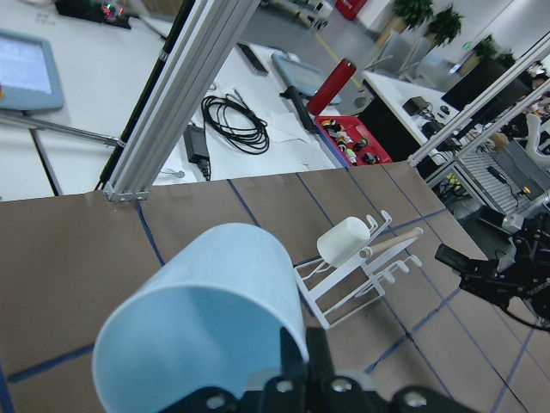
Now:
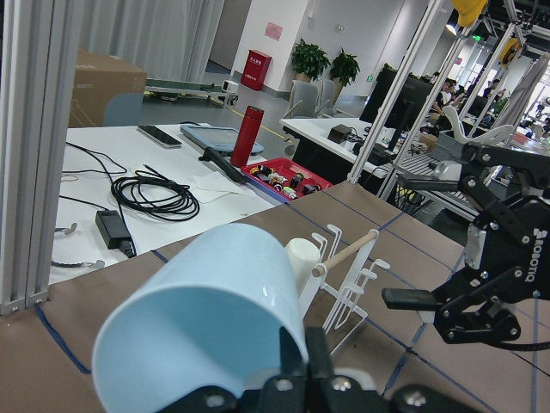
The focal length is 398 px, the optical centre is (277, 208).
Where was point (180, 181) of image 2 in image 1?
[259, 114]
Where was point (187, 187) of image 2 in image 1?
[264, 122]
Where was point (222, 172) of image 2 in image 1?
[296, 115]
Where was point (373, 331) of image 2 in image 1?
[384, 309]
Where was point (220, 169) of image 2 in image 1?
[296, 111]
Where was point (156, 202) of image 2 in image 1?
[235, 130]
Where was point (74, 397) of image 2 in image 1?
hidden
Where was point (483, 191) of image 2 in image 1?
moved
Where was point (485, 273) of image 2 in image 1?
moved
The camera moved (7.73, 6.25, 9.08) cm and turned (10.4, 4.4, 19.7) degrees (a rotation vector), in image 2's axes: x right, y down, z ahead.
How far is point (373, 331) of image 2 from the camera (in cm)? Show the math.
Match in image 1: (384, 309)
Lens distortion: small
With the camera's turn undone = (384, 309) rotated by (-10.4, -4.4, -19.7) degrees = (398, 346)
Parallax in x = 398 - 373 = 25 px
Pixels from centre = 398 - 277 = 121 px
Depth = (focal length * move right - pixels from centre * move ahead) / parallax = (398 * 7.73 - 121 * 9.08) / 25 = (3076.54 - 1098.68) / 25 = 1977.86 / 25 = 79.1 cm
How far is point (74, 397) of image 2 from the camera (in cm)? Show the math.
Match in image 1: hidden, so can't triangulate
Estimated depth ≈ 47.5 cm
